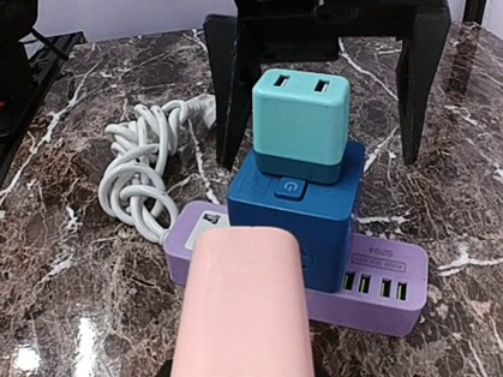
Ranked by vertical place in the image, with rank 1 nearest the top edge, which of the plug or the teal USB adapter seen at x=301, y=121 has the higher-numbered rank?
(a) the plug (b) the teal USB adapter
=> a
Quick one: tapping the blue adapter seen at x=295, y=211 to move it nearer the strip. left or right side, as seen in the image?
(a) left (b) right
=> a
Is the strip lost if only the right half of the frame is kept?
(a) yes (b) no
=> b
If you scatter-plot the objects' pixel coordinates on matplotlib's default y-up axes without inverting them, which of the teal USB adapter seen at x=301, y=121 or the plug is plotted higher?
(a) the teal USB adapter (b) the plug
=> b
